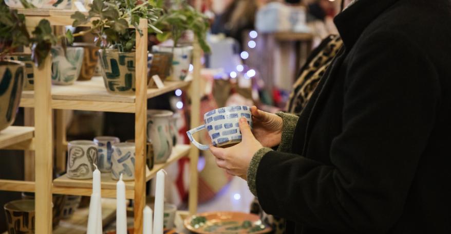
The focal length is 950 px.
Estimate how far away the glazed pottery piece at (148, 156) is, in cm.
224.1
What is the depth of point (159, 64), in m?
2.315
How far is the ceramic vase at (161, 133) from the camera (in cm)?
234.2
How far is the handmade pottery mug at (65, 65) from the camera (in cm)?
223.2
